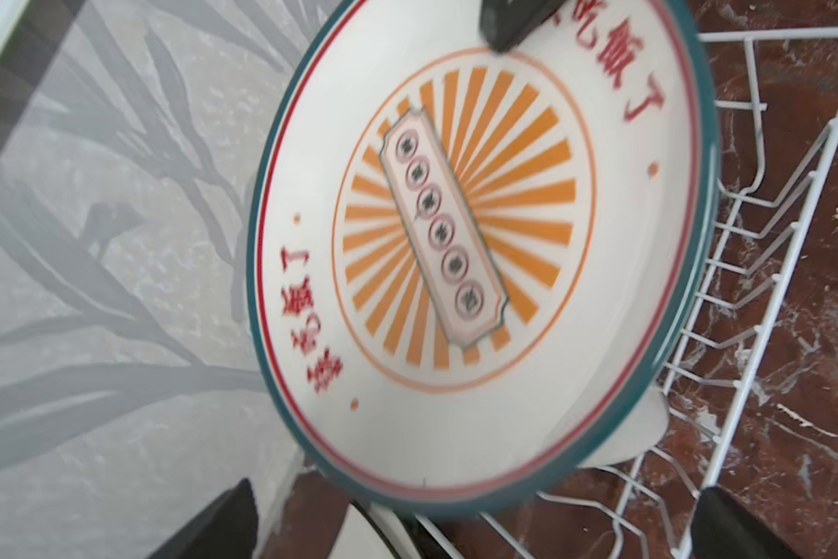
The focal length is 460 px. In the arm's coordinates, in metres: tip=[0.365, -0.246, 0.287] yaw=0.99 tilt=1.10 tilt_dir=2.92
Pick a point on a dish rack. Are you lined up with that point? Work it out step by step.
Dish rack: pixel (709, 374)
Going straight down, the gripper lands at: (713, 523)
Offset right in the image ≈ 0.020 m
Offset up in the image ≈ 0.086 m
Image right, in the arm's axes = (cos(yaw), sin(yaw)) = (cos(0.99), sin(0.99)) = (0.549, 0.836)
Image up, in the arm's axes = (-sin(yaw), cos(yaw)) = (-0.836, 0.549)
Move = offset right × image right + offset up × image up = 0.020 × (0.549, 0.836) + 0.086 × (-0.836, 0.549) = (-0.061, 0.064) m
Target = tip + move = (0.365, -0.246) + (-0.061, 0.064) = (0.304, -0.182) m
Length of the move = √((-0.061)² + 0.064²) = 0.088 m
Lined up (within 0.02 m)? 0.088 ≥ 0.02, so no
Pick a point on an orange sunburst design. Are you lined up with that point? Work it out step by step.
Orange sunburst design: pixel (518, 155)
Going straight down, the gripper lands at: (713, 523)
Offset right in the image ≈ 0.004 m
Offset up in the image ≈ 0.108 m
Image right, in the arm's axes = (cos(yaw), sin(yaw)) = (cos(0.99), sin(0.99)) = (0.549, 0.836)
Image up, in the arm's axes = (-sin(yaw), cos(yaw)) = (-0.836, 0.549)
Move = offset right × image right + offset up × image up = 0.004 × (0.549, 0.836) + 0.108 × (-0.836, 0.549) = (-0.088, 0.063) m
Target = tip + move = (0.365, -0.246) + (-0.088, 0.063) = (0.277, -0.183) m
Length of the move = √((-0.088)² + 0.063²) = 0.108 m
Lined up (within 0.02 m)? 0.108 ≥ 0.02, so no
